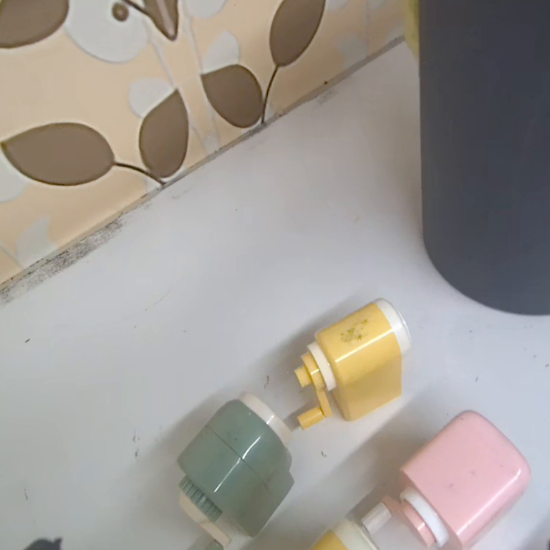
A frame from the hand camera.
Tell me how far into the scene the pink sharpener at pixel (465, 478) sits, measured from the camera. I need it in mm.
I'd estimate 280 millimetres.
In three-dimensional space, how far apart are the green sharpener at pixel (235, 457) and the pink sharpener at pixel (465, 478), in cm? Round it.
~14 centimetres
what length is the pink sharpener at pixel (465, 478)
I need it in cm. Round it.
8 centimetres or so.
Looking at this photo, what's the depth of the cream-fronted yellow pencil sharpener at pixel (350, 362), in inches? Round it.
About 13 inches.
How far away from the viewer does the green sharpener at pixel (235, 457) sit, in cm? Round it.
The camera is 31 centimetres from the green sharpener at pixel (235, 457).
